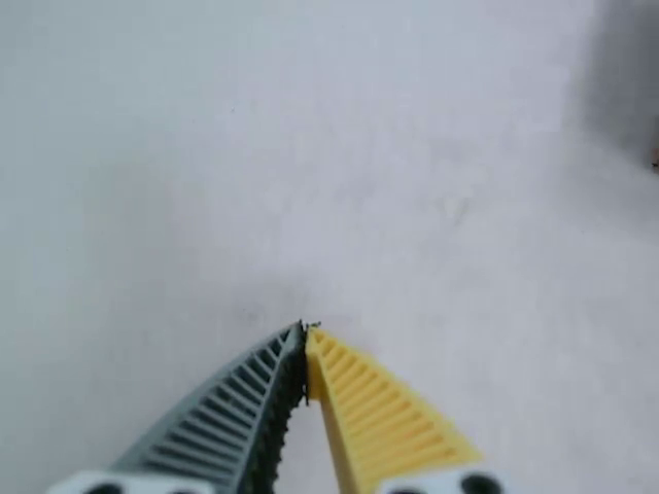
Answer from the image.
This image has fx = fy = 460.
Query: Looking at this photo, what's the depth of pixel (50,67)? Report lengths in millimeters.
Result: Pixel (50,67) sits about 227 millimeters away.
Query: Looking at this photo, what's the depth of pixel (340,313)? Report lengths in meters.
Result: Roughly 0.167 meters from the viewpoint.
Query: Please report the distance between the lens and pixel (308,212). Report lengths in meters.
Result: Depth: 0.184 meters.
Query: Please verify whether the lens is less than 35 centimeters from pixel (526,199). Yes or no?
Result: Yes.
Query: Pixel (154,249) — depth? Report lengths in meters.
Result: 0.183 meters.
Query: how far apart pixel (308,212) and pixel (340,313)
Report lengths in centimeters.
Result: ~4.3 centimeters
